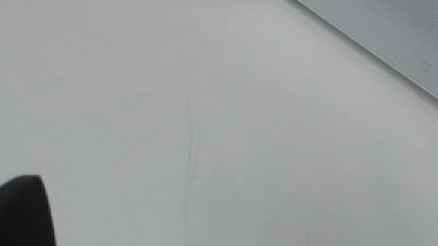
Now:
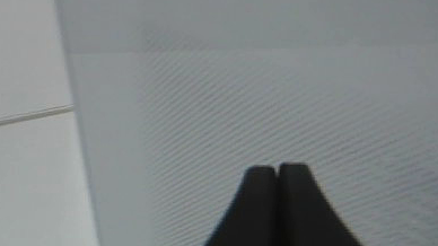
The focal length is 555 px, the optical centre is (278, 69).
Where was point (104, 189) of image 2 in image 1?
out of view
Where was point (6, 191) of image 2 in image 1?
out of view
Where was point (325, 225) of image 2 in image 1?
on the gripper
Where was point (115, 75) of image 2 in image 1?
out of view
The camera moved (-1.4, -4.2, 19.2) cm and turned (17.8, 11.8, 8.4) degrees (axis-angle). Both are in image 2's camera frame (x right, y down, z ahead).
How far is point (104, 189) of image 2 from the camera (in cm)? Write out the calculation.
Same point in image 1: out of view, so can't triangulate
Depth ≈ 27.6 cm
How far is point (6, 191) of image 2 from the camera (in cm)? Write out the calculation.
Same point in image 1: out of view, so can't triangulate
Depth ≈ 44.1 cm
